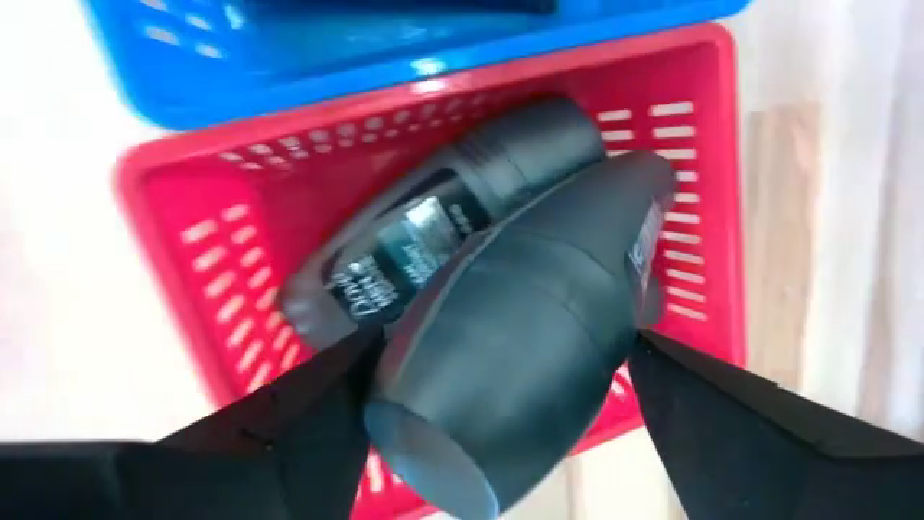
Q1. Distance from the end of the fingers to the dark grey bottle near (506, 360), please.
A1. 0.031 meters

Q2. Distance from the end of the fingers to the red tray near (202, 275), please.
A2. 0.079 meters

